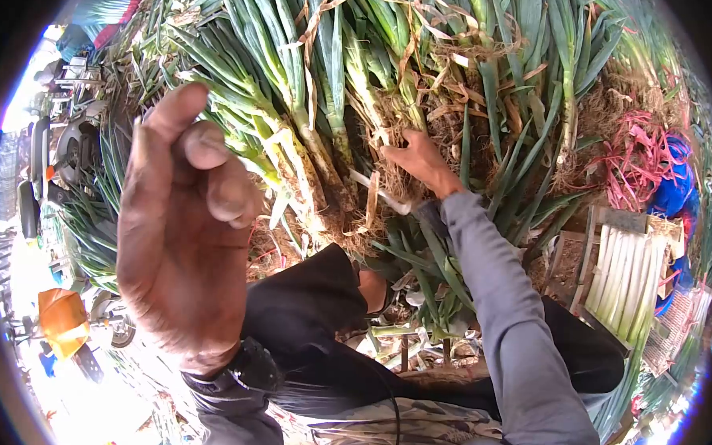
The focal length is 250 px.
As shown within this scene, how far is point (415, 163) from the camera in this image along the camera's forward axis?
1.274 feet

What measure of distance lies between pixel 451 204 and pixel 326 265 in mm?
245

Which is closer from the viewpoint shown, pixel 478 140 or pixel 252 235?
pixel 478 140

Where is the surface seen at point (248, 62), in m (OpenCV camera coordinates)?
(-0.289, -0.427, 0.507)

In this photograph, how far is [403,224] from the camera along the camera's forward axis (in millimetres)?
578

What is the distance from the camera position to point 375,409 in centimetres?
31.8

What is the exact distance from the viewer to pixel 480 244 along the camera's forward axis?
0.328 metres

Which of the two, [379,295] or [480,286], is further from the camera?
[379,295]

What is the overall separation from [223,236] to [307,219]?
0.428m

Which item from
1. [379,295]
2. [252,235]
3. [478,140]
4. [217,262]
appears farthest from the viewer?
[252,235]

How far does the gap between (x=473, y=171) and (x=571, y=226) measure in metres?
0.420

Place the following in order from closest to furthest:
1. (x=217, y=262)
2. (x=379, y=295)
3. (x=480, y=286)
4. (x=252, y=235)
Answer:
(x=217, y=262) < (x=480, y=286) < (x=379, y=295) < (x=252, y=235)

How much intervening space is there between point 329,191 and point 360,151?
0.127 metres

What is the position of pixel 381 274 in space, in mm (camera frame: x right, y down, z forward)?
(65, 131, 608)

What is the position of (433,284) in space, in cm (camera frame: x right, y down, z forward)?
(19.1, 15.2, 57.0)

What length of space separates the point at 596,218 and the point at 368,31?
0.737 metres

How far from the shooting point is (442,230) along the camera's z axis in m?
0.405

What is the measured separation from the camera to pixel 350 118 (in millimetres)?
588

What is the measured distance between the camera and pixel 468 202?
0.341 metres

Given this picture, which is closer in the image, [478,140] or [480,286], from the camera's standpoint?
[480,286]

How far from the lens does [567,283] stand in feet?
1.894

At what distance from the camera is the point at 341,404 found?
0.302 m

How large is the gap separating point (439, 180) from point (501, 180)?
0.791 ft
